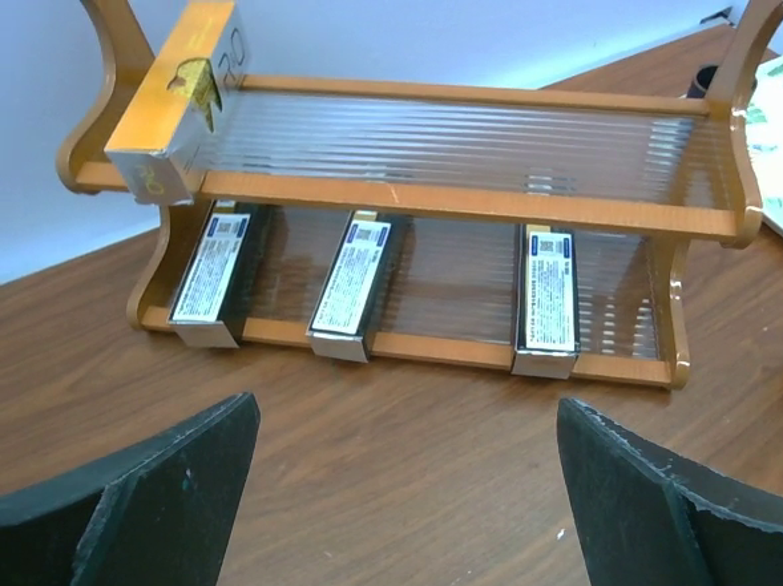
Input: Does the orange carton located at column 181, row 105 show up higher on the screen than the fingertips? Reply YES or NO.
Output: YES.
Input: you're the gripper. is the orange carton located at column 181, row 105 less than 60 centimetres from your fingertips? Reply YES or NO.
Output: YES.
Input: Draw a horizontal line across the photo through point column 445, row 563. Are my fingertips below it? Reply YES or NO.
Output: NO.
